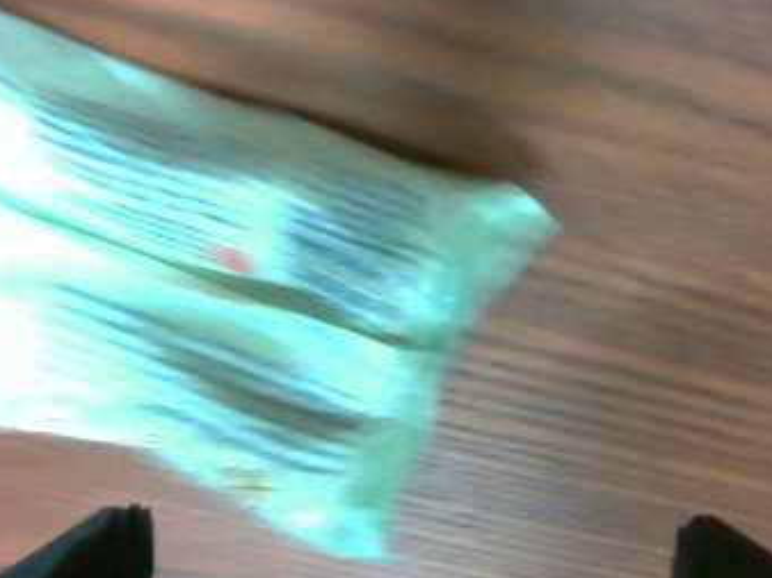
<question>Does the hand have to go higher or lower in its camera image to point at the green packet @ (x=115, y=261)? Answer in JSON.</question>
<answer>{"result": "up"}</answer>
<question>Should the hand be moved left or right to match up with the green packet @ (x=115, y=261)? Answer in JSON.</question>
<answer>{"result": "left"}</answer>
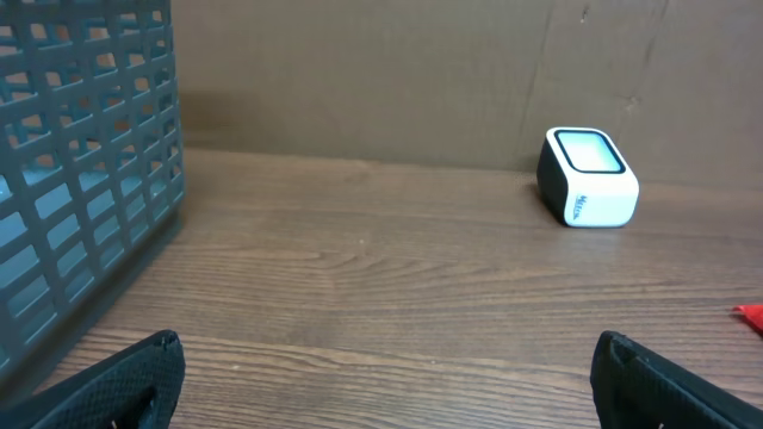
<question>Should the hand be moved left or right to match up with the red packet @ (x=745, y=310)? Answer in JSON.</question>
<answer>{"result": "right"}</answer>
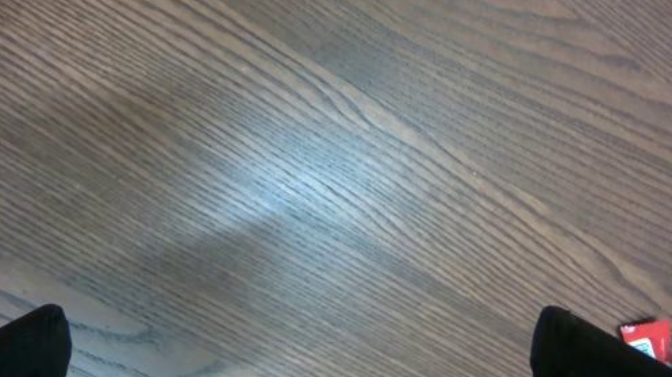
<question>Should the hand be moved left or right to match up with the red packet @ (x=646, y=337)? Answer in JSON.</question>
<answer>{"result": "right"}</answer>
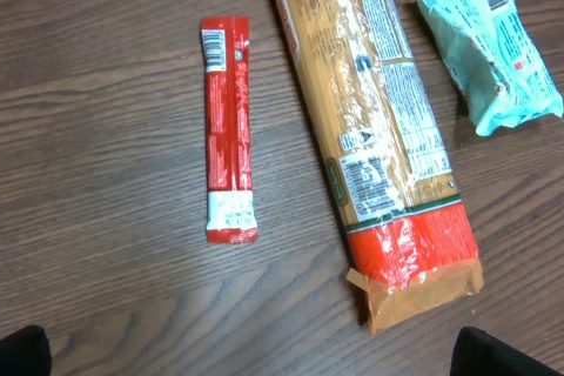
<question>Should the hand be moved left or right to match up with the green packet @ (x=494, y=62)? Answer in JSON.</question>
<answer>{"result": "right"}</answer>
